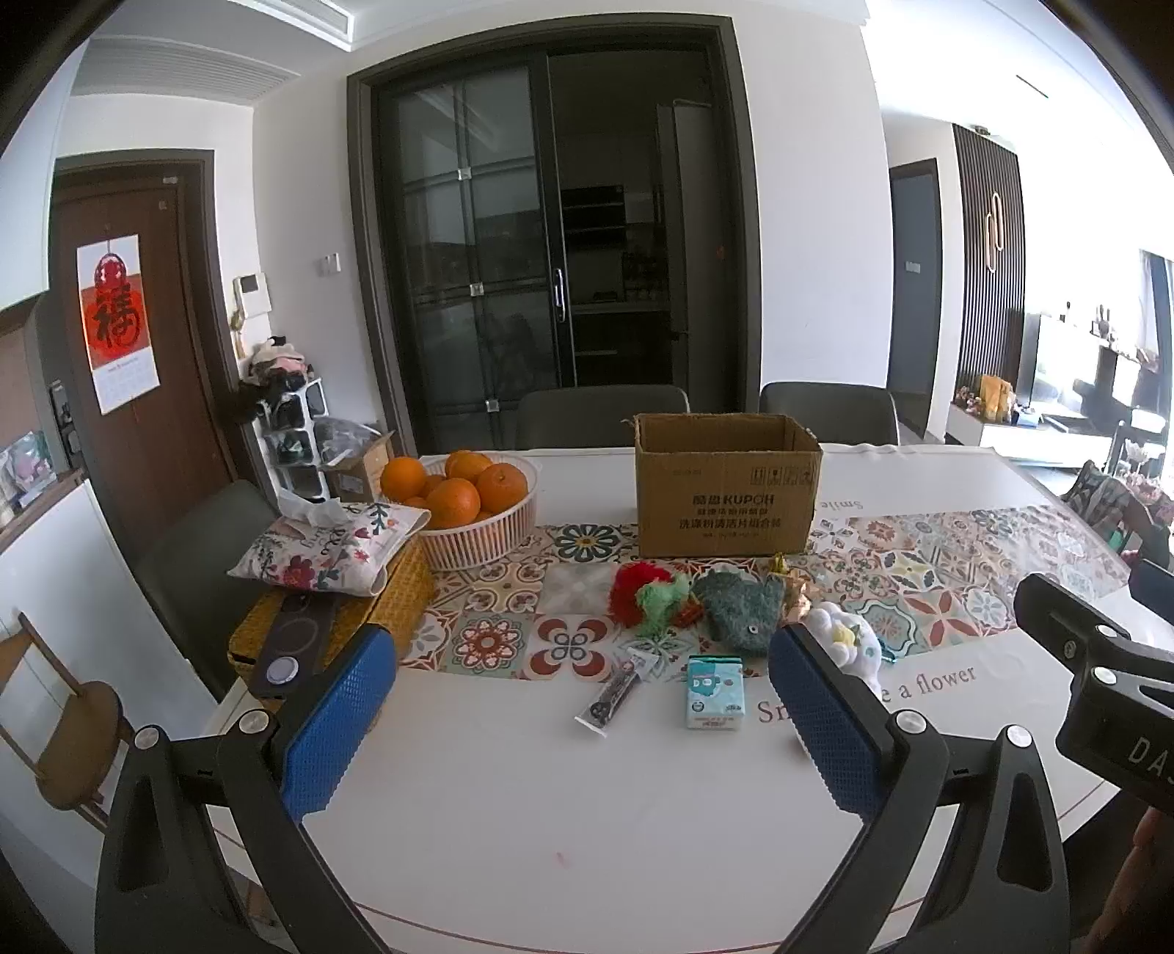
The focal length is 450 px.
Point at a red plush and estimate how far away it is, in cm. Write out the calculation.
Location: (637, 574)
Endpoints: (613, 617), (652, 564)
Size in the image = sqrt((652 - 613)^2 + (617 - 564)^2) = 66 px
True size ≈ 7.1 cm
Distance = focal length * true size / size in the image = 450 * 7.1 / 66 = 48.4 cm
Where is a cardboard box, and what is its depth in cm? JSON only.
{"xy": [723, 485], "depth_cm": 52.2}
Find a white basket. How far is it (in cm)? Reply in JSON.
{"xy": [475, 544], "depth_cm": 57.9}
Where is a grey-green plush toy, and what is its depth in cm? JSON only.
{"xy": [739, 607], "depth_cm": 43.0}
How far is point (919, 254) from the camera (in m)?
2.473
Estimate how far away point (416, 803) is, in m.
0.305
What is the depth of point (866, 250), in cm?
129.5
